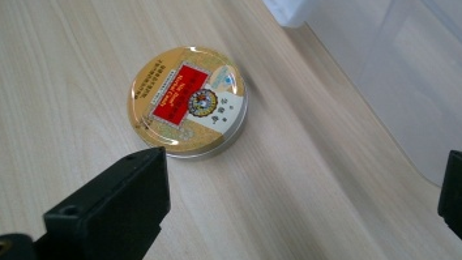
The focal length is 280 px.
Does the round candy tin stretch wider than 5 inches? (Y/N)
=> N
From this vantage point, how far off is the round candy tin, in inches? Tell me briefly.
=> Around 6.6 inches.
